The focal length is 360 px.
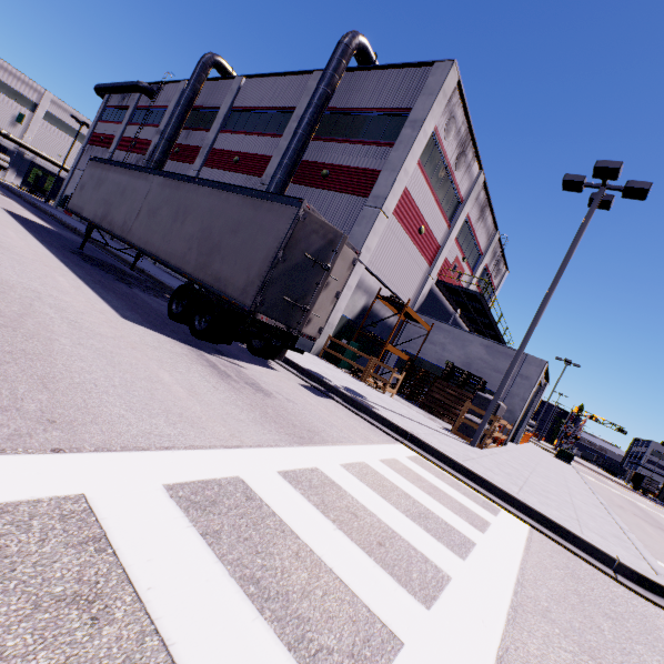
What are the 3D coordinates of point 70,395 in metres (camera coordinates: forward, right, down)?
(3.34, -2.49, 0.61)

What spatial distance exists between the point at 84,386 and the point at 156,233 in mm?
9035

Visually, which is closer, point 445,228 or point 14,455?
point 14,455

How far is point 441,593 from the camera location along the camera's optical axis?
316cm

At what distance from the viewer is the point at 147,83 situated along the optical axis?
32.6 meters

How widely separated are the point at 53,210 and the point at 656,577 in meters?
42.9

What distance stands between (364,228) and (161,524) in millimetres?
15754

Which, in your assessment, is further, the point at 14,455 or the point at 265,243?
the point at 265,243

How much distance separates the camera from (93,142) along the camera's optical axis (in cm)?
3826

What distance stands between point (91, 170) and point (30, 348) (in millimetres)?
16558

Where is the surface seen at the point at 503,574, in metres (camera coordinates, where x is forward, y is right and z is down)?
(4.17, 2.01, 2.84)

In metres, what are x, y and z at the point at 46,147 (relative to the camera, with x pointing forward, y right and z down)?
(55.86, -45.35, -29.37)

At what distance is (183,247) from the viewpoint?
33.4 ft

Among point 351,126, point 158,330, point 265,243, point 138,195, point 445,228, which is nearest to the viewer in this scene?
point 158,330

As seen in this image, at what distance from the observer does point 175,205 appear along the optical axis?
11052 millimetres

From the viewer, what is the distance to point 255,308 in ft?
26.2

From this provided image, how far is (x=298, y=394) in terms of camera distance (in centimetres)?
816

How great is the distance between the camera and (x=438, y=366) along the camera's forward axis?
21617 millimetres

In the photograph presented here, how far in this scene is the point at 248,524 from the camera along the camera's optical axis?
2776 mm

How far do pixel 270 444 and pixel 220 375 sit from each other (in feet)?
8.05

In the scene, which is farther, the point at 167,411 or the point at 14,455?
the point at 167,411

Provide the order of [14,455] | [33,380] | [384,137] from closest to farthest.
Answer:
1. [14,455]
2. [33,380]
3. [384,137]

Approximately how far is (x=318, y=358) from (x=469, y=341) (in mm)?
9841
